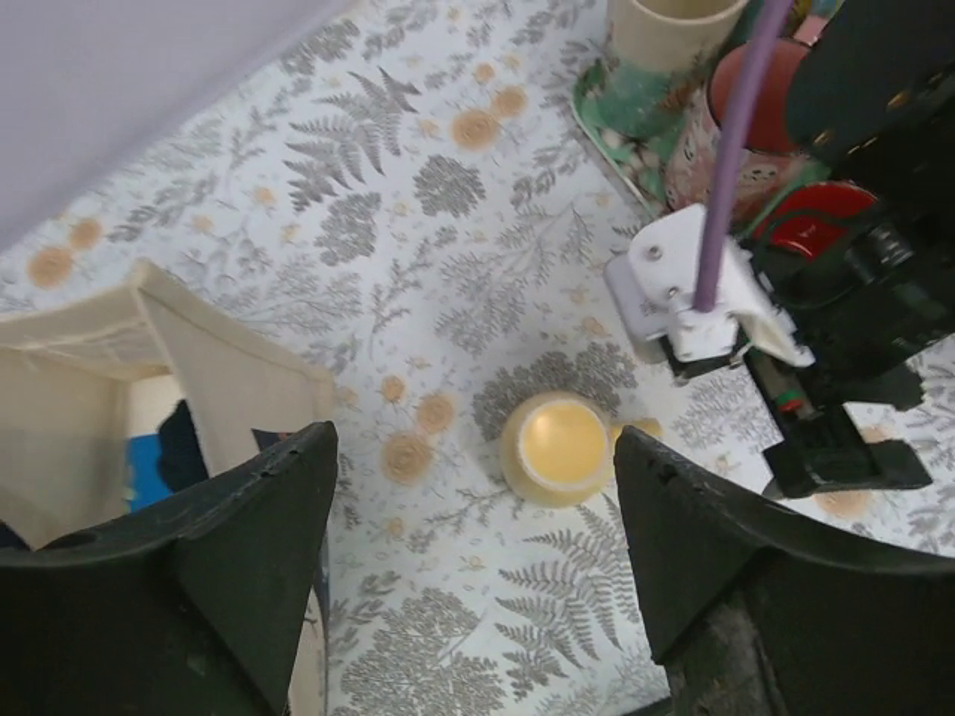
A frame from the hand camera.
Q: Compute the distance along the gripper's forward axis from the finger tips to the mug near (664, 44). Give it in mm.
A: 323 millimetres
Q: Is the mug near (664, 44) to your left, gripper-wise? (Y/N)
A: N
